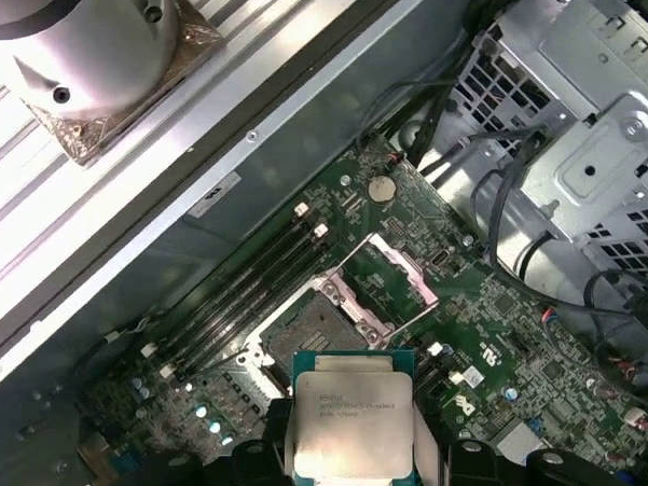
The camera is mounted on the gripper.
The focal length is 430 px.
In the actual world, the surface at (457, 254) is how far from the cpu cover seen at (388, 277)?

About 5.4 centimetres.

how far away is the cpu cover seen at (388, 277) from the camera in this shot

About 31.4 centimetres.

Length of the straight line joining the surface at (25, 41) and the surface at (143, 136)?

About 10.2 centimetres.

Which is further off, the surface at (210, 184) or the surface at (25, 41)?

The surface at (25, 41).

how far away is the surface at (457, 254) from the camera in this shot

About 31.4 centimetres.

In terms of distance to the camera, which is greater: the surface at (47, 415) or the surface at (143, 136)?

The surface at (143, 136).

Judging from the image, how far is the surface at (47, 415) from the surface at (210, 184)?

About 18.7 centimetres.

